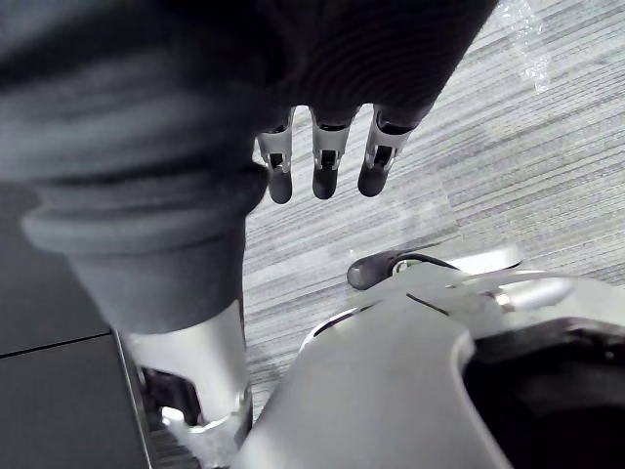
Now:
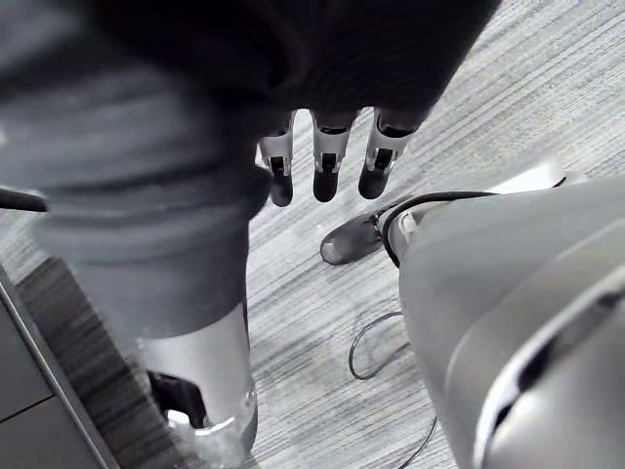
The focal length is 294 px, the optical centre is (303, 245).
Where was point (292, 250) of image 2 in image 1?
[323, 266]
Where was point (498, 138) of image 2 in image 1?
[538, 211]
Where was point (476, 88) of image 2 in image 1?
[527, 160]
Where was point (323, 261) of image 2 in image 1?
[347, 283]
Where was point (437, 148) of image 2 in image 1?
[476, 207]
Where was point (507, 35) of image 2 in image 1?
[569, 118]
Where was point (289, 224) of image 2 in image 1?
[325, 243]
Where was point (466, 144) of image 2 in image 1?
[505, 210]
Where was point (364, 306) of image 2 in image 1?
hidden
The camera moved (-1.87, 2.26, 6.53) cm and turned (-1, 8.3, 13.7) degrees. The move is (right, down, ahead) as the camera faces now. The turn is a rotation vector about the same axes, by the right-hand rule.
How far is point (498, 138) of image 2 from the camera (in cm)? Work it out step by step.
Same point in image 1: (538, 211)
Lens distortion: small
Corrected for the turn = (538, 211) rotated by (1, -8.3, -13.7) degrees = (463, 164)
Shift in x = 463 - 498 = -35 px
Pixels from centre = 463 - 303 = 160 px
Depth = (focal length × move right - pixels from centre × move ahead) / shift = (294 × (-1.87) - 160 × 6.53) / (-35) = (-549.78 - 1044.8) / (-35) = -1594.58 / (-35) = 45.6 cm
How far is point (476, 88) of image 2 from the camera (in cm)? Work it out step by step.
Same point in image 1: (527, 160)
Lens distortion: small
Corrected for the turn = (527, 160) rotated by (1, -8.3, -13.7) degrees = (444, 120)
Shift in x = 444 - 476 = -32 px
Pixels from centre = 444 - 303 = 141 px
Depth = (focal length × move right - pixels from centre × move ahead) / shift = (294 × (-1.87) - 141 × 6.53) / (-32) = (-549.78 - 920.73) / (-32) = -1470.51 / (-32) = 46.0 cm
